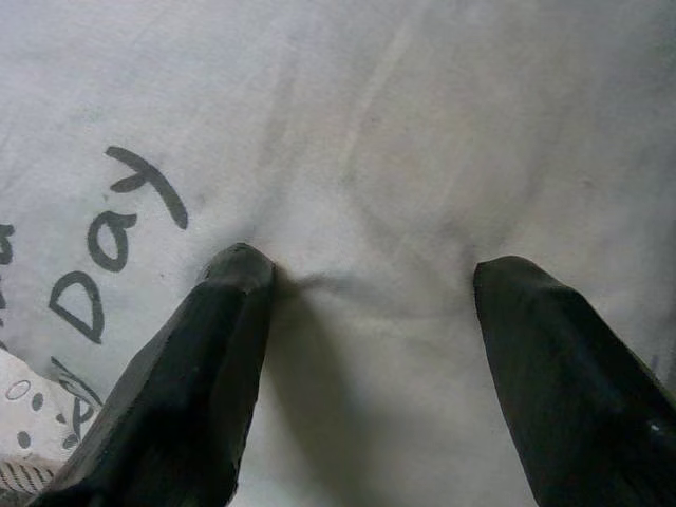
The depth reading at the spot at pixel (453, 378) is 4.2 inches.
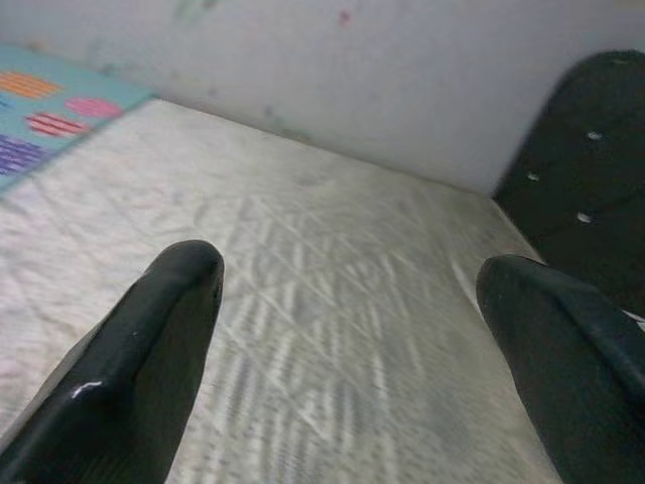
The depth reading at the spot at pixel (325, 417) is 20.4 inches.
